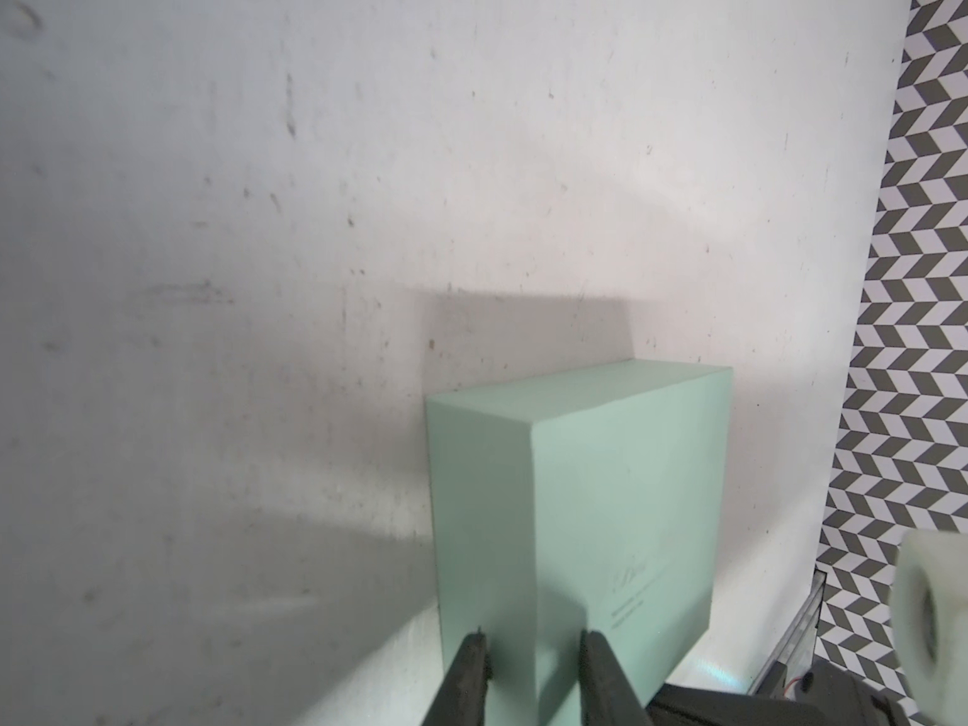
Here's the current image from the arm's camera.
Determine the lateral and vertical displacement of the end effector required to align it with the box near (624,490) in the gripper's own frame.
Answer:
Right 30 millimetres / up 23 millimetres
How far ahead of the fingertips, along the approach axis, is the box near (624,490)?
Answer:
20 millimetres
